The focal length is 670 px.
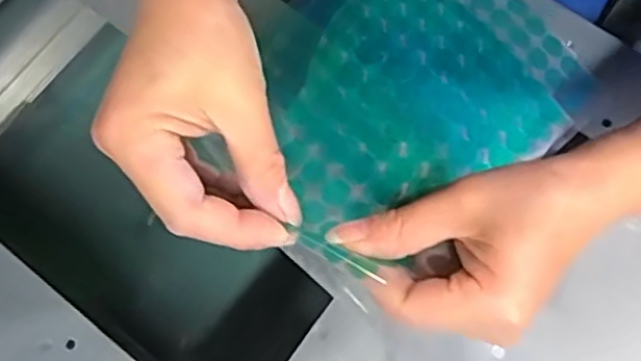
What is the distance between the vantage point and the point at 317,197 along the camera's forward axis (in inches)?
11.43

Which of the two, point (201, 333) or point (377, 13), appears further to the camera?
point (201, 333)

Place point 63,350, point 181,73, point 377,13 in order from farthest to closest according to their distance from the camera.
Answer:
point 63,350 → point 377,13 → point 181,73

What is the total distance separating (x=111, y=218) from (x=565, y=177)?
1.235ft

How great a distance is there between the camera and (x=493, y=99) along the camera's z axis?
11.79 inches

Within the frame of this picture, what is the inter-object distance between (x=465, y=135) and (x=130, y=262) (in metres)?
0.313

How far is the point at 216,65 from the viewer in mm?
251

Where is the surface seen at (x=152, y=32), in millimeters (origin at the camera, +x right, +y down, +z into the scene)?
(-62, -55, 252)

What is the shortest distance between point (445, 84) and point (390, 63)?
28 millimetres

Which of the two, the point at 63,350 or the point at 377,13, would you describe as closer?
the point at 377,13

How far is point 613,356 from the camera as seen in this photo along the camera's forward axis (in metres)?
0.339

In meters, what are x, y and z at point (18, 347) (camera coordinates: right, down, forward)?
(-0.152, 0.083, 0.374)

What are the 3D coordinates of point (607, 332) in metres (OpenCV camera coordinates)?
(0.145, 0.076, 0.341)

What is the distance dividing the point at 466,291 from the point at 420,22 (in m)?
0.132

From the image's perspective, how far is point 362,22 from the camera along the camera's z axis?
1.045 ft

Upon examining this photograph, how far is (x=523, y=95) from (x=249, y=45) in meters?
0.129

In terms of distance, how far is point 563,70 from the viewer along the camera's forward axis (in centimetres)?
31.7

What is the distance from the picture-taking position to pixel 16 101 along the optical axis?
52.3 cm

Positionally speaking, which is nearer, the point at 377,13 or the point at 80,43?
the point at 377,13

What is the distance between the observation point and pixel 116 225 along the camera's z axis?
533 mm

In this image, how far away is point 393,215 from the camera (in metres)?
0.268

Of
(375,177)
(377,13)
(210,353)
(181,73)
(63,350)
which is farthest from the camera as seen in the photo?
(210,353)

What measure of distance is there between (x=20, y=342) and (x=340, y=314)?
16.5 centimetres
